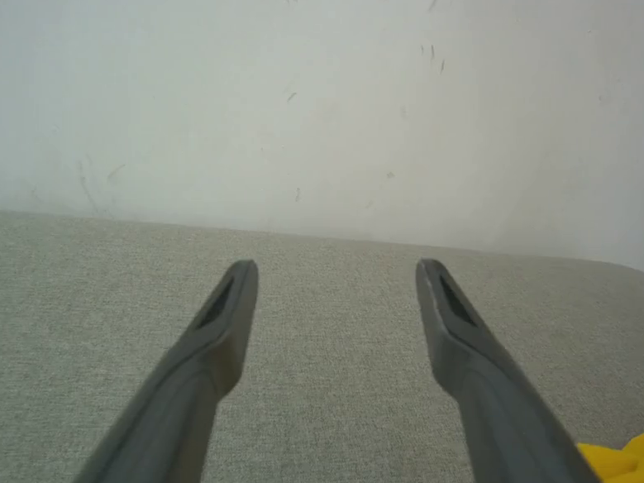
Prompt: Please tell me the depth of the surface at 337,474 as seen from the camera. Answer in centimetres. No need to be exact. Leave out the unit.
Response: 22

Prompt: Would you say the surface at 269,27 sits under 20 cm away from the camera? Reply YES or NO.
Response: NO.

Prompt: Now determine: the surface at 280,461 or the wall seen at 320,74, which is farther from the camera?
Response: wall seen at 320,74

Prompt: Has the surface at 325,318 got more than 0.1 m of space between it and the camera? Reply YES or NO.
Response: YES.

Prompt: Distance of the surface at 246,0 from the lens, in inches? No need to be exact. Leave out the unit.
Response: 17

